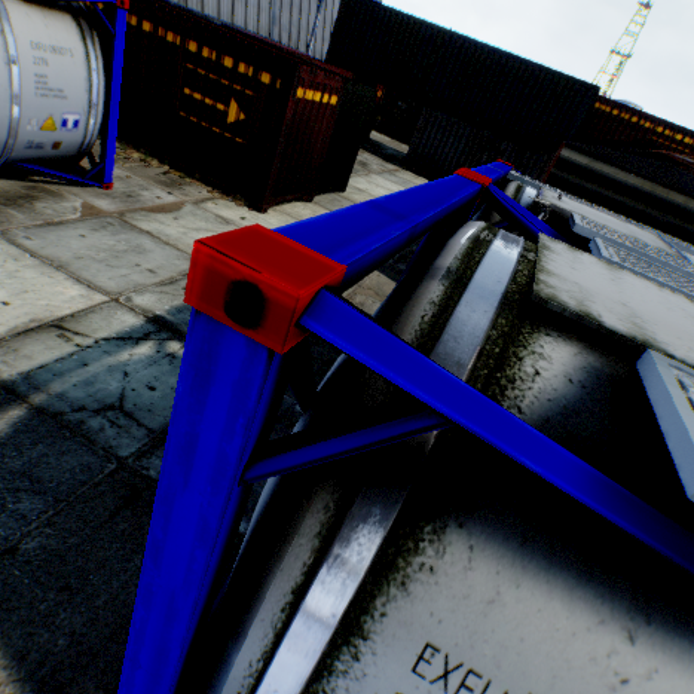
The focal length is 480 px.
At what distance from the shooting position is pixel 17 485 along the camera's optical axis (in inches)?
141

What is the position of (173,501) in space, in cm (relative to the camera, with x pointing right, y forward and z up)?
(-43, 119, -39)

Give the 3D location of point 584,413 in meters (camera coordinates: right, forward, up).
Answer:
(0.68, 1.35, -0.19)

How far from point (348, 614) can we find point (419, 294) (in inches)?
38.2

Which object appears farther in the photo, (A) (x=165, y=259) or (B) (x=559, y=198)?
(A) (x=165, y=259)

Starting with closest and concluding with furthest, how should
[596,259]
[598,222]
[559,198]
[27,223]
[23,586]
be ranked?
1. [596,259]
2. [23,586]
3. [598,222]
4. [559,198]
5. [27,223]

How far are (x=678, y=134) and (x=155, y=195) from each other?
75.8ft

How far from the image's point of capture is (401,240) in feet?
4.97

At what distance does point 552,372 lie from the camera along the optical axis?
1416 millimetres

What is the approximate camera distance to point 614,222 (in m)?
4.57

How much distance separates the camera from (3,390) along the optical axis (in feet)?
14.0

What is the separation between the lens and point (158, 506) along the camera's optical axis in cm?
122

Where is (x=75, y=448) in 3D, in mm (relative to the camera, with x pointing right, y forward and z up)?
(-2285, 4019, -857)

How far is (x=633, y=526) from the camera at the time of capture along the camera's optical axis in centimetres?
100

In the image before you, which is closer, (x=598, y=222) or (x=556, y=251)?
(x=556, y=251)

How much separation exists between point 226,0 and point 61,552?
33.4 m

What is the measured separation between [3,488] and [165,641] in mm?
2861

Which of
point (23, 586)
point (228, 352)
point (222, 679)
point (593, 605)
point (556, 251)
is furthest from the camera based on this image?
point (23, 586)

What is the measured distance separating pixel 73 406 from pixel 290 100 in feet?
25.2

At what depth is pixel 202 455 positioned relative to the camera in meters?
1.09

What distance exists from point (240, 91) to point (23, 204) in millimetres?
4888

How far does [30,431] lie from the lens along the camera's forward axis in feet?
13.2

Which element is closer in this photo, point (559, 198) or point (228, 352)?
point (228, 352)
